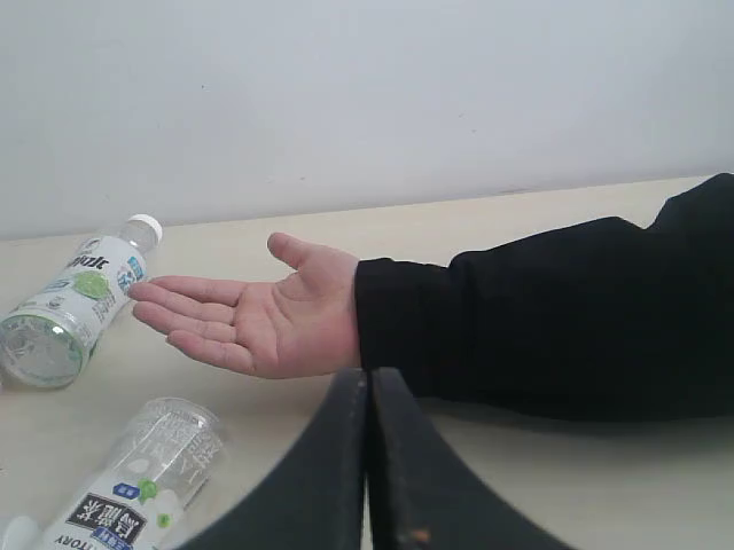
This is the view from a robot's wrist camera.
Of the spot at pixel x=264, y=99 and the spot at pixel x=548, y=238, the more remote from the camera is the spot at pixel x=264, y=99.
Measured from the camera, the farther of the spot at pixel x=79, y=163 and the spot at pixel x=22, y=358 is the spot at pixel x=79, y=163.
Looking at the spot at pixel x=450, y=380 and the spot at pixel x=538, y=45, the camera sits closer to the spot at pixel x=450, y=380.
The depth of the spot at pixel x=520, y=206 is 62.6 cm.
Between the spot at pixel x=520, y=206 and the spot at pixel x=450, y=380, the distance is 36.7 cm.
